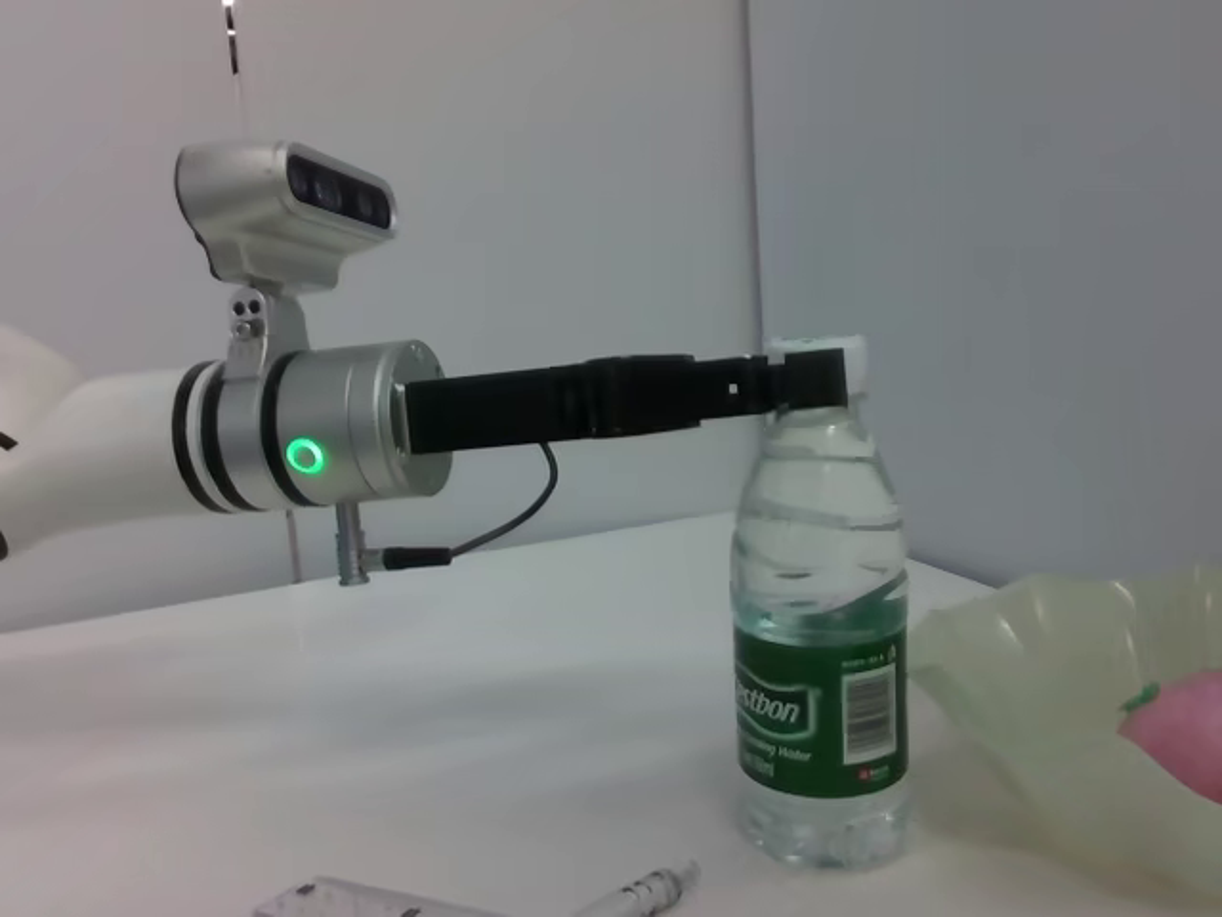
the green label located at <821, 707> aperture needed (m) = 0.056
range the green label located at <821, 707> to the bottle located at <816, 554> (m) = 0.050
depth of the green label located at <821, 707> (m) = 0.378
